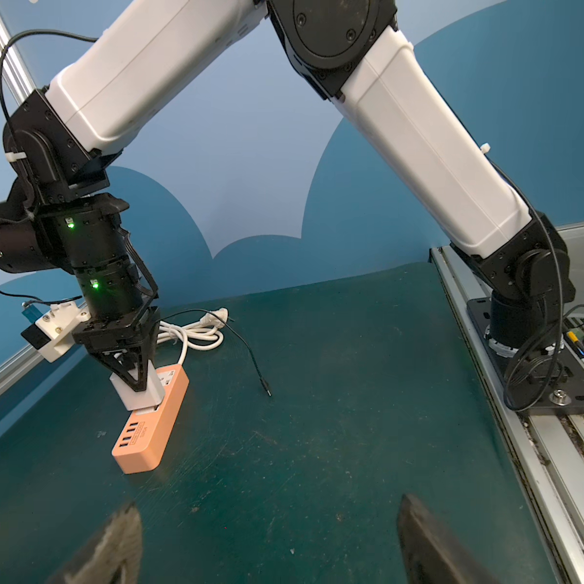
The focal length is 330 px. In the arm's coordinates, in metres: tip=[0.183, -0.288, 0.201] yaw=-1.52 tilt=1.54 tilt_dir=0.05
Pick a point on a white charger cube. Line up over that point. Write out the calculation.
White charger cube: pixel (136, 397)
Where the gripper would land: below the image
Error right in the image: about -0.206 m
Error up in the image: about 0.253 m
Image right, in the arm's axes = (cos(yaw), sin(yaw)) = (cos(-1.52), sin(-1.52)) = (0.051, -0.999)
Image up, in the arm's axes = (-sin(yaw), cos(yaw)) = (0.999, 0.051)
Move = error right * image right + error up * image up = -0.206 * (0.051, -0.999) + 0.253 * (0.999, 0.051) = (0.242, 0.219) m
Goal = tip + move = (0.183, -0.288) + (0.242, 0.219) = (0.425, -0.069) m
Length of the move = sqrt(0.242^2 + 0.219^2) = 0.326 m
Already lined up (within 0.02 m)? 0.326 >= 0.02, so no
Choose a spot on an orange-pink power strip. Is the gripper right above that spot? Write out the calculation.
Orange-pink power strip: pixel (150, 434)
Where the gripper would land: below the image
Error right in the image: about -0.185 m
Error up in the image: about 0.212 m
Image right, in the arm's axes = (cos(yaw), sin(yaw)) = (cos(-1.52), sin(-1.52)) = (0.051, -0.999)
Image up, in the arm's axes = (-sin(yaw), cos(yaw)) = (0.999, 0.051)
Move = error right * image right + error up * image up = -0.185 * (0.051, -0.999) + 0.212 * (0.999, 0.051) = (0.202, 0.196) m
Goal = tip + move = (0.183, -0.288) + (0.202, 0.196) = (0.385, -0.092) m
Length of the move = sqrt(0.202^2 + 0.196^2) = 0.281 m
Lined up (within 0.02 m)? 0.281 >= 0.02, so no
